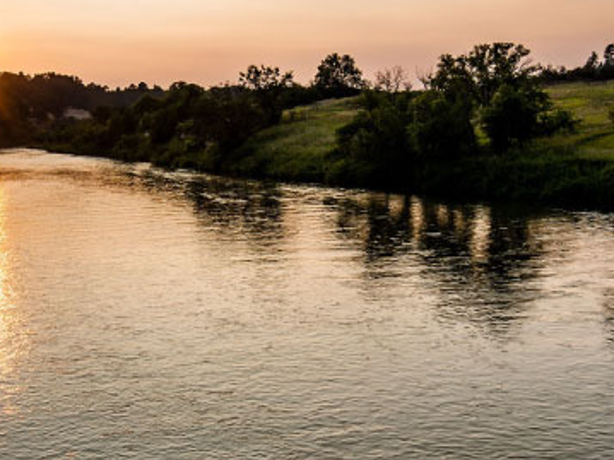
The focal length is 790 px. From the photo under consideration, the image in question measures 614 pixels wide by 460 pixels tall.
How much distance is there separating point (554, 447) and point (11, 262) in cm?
3617

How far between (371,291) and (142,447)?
19784mm

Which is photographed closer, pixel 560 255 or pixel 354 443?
pixel 354 443

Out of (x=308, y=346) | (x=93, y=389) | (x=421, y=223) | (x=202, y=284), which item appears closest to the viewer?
(x=93, y=389)

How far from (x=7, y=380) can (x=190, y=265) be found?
20331 millimetres

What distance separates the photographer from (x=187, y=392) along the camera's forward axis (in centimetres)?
2418

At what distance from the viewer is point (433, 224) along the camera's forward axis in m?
61.8

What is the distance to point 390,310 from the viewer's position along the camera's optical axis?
34270mm

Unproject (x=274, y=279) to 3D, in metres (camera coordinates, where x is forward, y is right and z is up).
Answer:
(41.34, -1.71, -2.63)

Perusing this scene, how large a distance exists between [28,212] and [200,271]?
3474 centimetres

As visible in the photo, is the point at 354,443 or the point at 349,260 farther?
the point at 349,260

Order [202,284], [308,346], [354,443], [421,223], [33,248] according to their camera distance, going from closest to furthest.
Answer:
1. [354,443]
2. [308,346]
3. [202,284]
4. [33,248]
5. [421,223]

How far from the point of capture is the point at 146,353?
92.7 feet

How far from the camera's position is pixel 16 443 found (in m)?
20.2

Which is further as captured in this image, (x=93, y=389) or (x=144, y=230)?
(x=144, y=230)

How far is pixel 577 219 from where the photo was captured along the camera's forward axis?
201 feet

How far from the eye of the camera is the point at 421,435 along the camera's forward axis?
67.9 feet

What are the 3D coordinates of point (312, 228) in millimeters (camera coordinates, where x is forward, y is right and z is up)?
(60815, 399, 84)

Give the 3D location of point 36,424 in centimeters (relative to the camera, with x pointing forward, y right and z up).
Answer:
(2150, -746, -539)

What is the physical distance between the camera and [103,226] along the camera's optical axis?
62.1 m

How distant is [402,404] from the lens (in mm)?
23007

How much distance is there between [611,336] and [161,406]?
1738cm

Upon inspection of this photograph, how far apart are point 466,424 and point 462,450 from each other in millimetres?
1832
